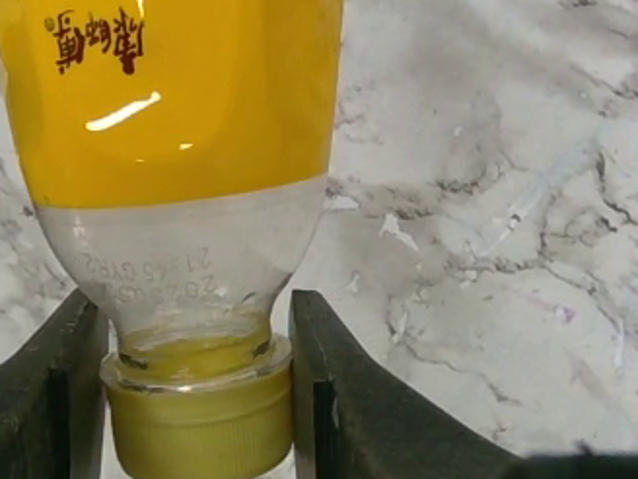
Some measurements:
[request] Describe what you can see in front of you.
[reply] A bottle with a yellow-orange label and a yellow cap is upside down in view, with its cap end between the dark fingers of a gripper. Behind it is a pale surface with a grey, marble-like veined pattern and a few light marks.
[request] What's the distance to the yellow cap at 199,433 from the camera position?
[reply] It's roughly 123 millimeters from the lens.
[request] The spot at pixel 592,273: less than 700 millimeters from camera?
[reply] Yes
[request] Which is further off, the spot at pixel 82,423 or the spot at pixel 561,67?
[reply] I think the spot at pixel 561,67.
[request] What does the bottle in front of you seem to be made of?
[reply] The bottle seems to be made of clear plastic.
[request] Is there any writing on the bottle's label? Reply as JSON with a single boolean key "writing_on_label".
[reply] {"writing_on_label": true}
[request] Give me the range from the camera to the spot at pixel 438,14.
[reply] It's about 336 millimeters away.
